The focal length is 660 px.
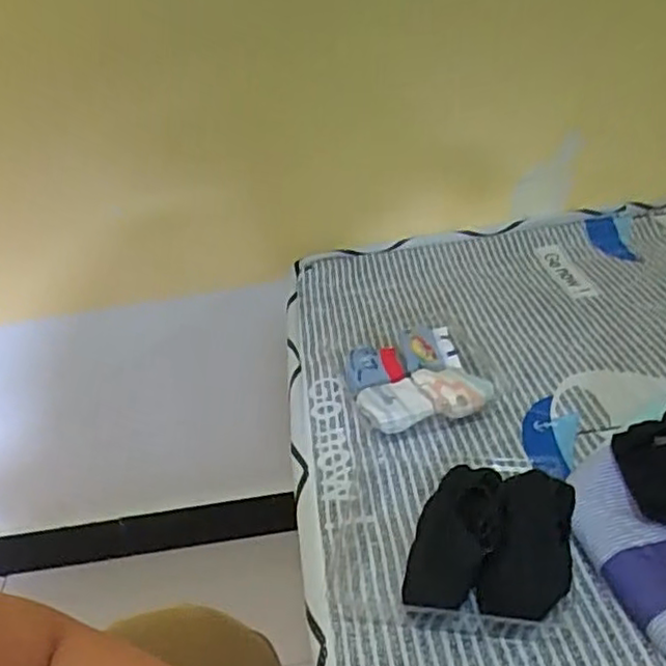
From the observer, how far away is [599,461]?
45.7cm

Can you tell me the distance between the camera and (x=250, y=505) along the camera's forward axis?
1.023 m

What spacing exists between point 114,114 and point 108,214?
193mm

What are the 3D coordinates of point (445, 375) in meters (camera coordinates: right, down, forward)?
(0.097, 0.036, 0.572)

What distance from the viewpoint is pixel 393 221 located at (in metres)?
1.259

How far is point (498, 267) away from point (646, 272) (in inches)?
6.27

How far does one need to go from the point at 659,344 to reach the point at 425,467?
0.887ft

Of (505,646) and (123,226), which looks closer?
(505,646)

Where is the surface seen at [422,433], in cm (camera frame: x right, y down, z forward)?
(7.4, 8.3, 55.0)

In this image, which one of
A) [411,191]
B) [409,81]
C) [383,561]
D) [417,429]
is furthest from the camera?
[411,191]

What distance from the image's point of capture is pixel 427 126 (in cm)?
86.2

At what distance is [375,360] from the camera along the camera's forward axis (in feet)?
1.933

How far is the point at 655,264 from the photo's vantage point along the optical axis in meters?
0.739

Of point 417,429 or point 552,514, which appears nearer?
point 552,514

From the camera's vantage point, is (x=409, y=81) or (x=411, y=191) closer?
(x=409, y=81)

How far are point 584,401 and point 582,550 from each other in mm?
177

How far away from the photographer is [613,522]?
421 mm

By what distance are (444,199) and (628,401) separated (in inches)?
25.29

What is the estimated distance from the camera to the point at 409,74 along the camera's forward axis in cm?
66.2

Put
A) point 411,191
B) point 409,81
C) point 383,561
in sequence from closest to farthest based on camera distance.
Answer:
1. point 383,561
2. point 409,81
3. point 411,191

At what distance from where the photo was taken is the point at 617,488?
1.429ft

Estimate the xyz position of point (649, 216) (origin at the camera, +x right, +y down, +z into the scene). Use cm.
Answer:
(40.3, -14.9, 84.5)

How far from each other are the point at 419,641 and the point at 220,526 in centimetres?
70.4
